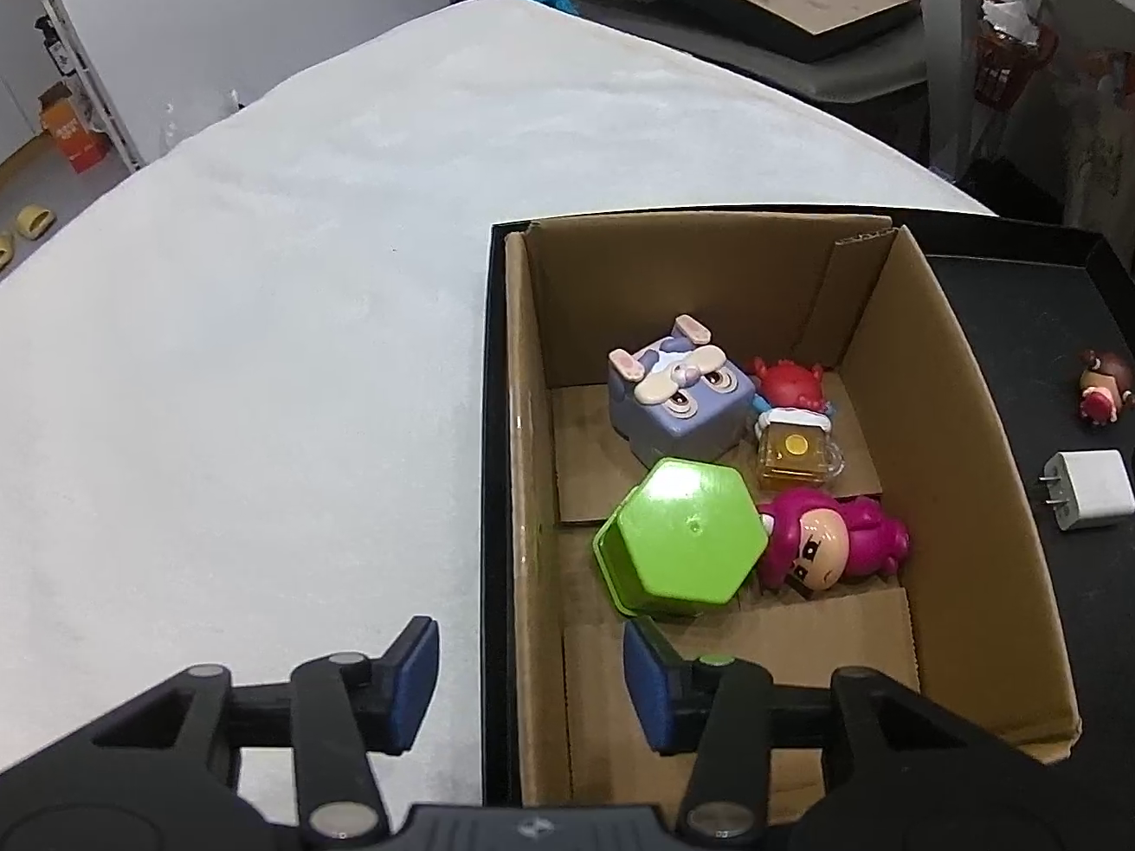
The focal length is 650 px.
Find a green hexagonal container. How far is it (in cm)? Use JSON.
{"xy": [677, 547], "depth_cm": 19.2}
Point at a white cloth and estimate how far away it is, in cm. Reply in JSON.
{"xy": [191, 441], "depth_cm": 30.3}
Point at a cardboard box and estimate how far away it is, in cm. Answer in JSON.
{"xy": [845, 293], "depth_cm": 22.6}
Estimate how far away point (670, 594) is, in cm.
18.9
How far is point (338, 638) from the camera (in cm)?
24.3
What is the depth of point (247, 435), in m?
0.30
